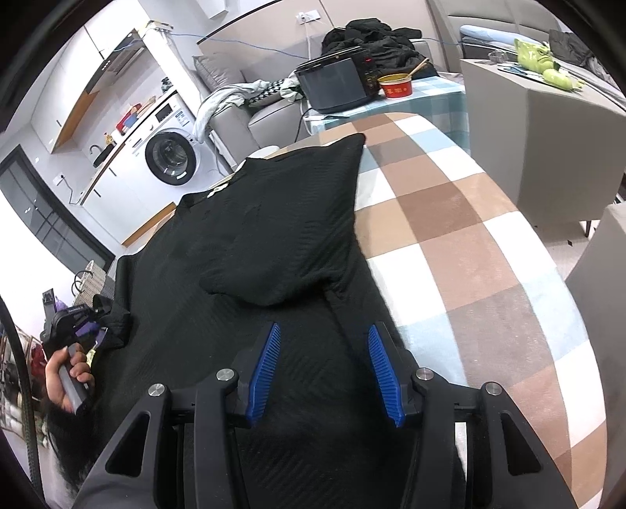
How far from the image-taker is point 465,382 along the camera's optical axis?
4.90 inches

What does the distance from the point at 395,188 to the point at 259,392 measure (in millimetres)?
246

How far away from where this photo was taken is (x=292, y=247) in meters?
0.228

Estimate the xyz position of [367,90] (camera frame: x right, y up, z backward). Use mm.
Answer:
(175, 675, -701)

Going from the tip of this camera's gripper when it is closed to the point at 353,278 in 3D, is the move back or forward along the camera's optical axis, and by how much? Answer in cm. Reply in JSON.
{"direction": "forward", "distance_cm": 6.0}

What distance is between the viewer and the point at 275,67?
5.297 feet

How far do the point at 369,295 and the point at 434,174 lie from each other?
0.173 m

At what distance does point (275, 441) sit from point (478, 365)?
15.3 cm

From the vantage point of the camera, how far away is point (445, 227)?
19.7 cm

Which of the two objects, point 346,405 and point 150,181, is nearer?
point 346,405

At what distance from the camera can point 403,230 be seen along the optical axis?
0.702 feet

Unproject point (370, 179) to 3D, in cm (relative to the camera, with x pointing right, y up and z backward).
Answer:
(6.1, 11.1, -27.6)

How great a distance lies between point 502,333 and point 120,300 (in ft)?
1.998

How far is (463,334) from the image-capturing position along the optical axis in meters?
0.143

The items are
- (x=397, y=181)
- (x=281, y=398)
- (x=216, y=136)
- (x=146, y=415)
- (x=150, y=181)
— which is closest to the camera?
(x=146, y=415)

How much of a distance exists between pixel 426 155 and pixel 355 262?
0.644ft

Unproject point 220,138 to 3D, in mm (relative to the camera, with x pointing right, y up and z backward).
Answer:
(-722, 934, -1405)

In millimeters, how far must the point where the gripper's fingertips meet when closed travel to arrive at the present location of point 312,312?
66

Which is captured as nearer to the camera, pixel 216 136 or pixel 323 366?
pixel 323 366

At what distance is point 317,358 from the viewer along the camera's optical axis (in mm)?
171

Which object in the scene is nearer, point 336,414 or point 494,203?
point 336,414

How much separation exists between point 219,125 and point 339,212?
158.5cm

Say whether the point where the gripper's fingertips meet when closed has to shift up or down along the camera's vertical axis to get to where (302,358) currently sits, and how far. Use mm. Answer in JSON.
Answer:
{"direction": "down", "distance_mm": 31}

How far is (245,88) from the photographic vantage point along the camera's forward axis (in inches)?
49.72

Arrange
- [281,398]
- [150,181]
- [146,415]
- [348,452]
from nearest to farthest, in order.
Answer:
[146,415] < [348,452] < [281,398] < [150,181]

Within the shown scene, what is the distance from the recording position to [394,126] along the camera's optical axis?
0.344 metres

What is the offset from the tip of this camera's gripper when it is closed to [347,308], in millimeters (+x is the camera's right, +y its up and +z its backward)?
(19, 7, -53)
